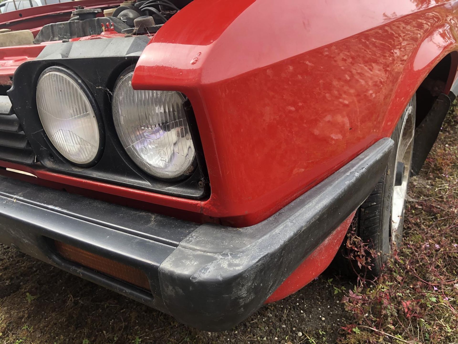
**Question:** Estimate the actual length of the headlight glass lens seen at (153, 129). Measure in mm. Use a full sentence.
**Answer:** The actual length of the headlight glass lens seen at (153, 129) is close to 144 mm.

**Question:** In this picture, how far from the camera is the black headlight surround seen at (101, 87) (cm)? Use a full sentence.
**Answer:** The camera sees the black headlight surround seen at (101, 87) at a depth of 60.8 cm.

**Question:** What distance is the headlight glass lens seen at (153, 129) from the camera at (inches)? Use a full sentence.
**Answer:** The headlight glass lens seen at (153, 129) appears at a camera distance of 23.4 in.

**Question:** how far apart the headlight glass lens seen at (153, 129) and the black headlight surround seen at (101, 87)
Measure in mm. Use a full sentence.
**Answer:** The distance of the headlight glass lens seen at (153, 129) from the black headlight surround seen at (101, 87) is about 88 mm.

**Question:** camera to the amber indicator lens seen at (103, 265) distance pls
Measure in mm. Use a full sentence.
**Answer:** In camera coordinates, the amber indicator lens seen at (103, 265) has a depth of 641 mm.

